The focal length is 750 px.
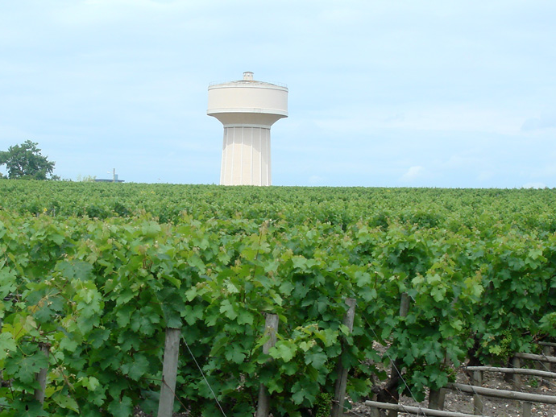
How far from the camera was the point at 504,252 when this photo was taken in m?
9.84

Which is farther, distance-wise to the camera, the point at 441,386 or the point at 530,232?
the point at 530,232

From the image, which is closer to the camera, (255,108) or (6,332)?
(6,332)

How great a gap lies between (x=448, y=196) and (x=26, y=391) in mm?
41793

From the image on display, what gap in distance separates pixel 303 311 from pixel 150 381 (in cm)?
168

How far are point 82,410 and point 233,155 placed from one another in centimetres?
5193

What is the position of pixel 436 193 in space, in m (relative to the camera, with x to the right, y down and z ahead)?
(10.75, -0.98, 51.40)

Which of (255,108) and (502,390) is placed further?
(255,108)

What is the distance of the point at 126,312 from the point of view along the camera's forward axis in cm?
544

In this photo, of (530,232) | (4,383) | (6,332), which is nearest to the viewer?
(6,332)

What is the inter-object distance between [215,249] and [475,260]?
4.13 metres

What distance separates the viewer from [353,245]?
864cm

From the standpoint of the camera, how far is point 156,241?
591 centimetres

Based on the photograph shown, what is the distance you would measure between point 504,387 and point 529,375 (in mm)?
664

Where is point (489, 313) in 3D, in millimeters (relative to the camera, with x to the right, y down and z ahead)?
(2840, 1416, 10061)

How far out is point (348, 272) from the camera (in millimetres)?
6718

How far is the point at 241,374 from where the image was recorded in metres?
6.74

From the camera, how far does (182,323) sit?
5971mm

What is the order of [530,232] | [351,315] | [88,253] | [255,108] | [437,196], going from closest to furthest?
[88,253]
[351,315]
[530,232]
[437,196]
[255,108]

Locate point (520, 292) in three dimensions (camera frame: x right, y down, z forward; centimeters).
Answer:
(320, 112, 992)

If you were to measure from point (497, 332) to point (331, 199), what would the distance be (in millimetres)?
28852

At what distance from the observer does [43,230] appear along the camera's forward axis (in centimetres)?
807

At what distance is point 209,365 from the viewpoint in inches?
240
